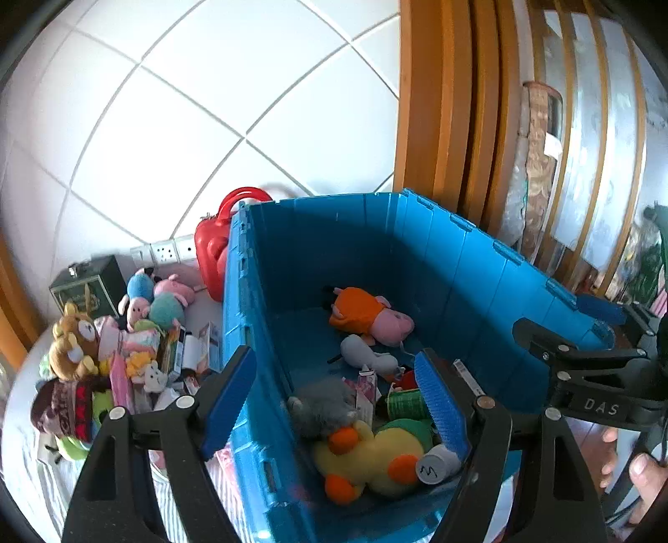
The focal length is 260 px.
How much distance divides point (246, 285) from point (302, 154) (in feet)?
1.981

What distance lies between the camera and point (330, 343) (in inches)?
22.68

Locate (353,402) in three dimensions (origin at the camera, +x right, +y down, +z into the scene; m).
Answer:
(0.032, 0.188, 0.366)

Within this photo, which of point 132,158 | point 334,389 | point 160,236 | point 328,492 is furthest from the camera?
point 160,236

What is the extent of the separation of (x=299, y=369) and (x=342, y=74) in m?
0.836

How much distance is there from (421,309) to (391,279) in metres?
0.138

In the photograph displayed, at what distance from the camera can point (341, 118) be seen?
0.694m

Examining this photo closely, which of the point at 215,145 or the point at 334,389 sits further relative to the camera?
the point at 215,145

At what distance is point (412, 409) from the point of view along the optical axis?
1.093ft

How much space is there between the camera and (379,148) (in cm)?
79.2

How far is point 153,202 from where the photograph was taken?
23.39 inches

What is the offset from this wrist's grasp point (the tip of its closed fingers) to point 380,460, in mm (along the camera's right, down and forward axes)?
(59, 188, 129)

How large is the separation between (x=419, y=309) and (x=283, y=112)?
65.3 centimetres

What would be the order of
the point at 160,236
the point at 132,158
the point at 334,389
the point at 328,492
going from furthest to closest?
the point at 160,236 → the point at 132,158 → the point at 334,389 → the point at 328,492

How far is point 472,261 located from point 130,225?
880 millimetres

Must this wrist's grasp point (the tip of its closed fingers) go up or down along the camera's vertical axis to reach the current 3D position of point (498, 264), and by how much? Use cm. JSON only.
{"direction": "up", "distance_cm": 6.0}

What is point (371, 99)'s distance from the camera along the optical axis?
677 millimetres

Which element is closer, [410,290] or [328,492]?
[328,492]

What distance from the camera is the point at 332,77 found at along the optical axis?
0.605 m

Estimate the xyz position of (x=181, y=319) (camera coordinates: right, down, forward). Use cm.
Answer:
(-40.4, 10.3, 59.5)

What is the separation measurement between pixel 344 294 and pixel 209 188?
19.43 inches

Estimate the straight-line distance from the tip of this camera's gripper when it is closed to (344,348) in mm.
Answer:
400

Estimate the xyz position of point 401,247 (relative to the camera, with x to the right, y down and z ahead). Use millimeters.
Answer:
(162, -78, 588)

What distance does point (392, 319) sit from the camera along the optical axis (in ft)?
1.768

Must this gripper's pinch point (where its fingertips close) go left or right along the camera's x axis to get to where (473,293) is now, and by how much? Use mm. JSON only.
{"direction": "right", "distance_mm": 237}

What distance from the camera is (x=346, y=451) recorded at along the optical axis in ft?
0.887
